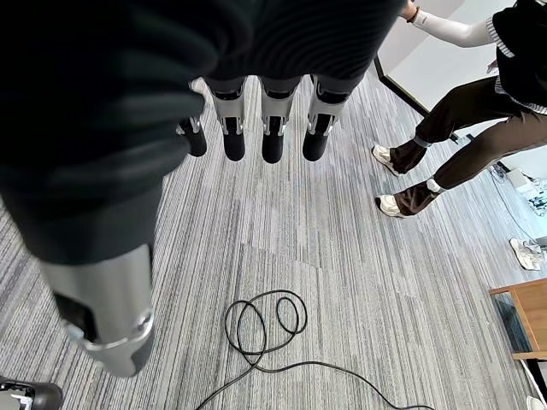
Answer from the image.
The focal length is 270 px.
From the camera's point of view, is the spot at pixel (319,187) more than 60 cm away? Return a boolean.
true
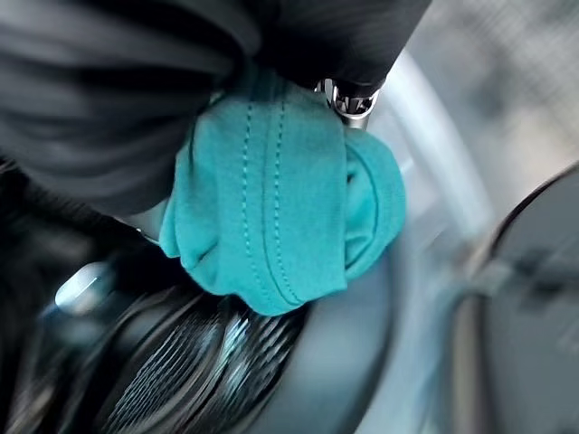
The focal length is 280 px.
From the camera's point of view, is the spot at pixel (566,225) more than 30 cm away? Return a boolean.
false
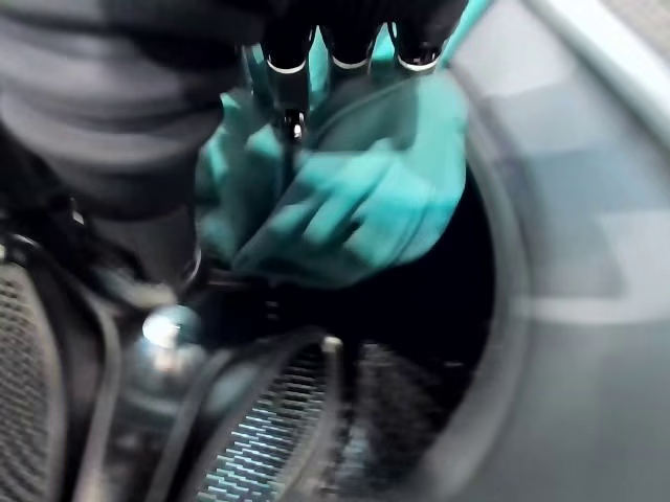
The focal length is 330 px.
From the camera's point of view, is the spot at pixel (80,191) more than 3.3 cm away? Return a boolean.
true
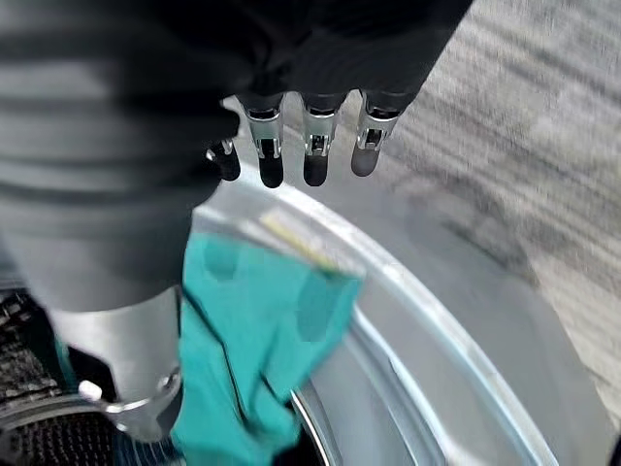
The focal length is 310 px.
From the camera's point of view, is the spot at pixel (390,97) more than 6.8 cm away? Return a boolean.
true
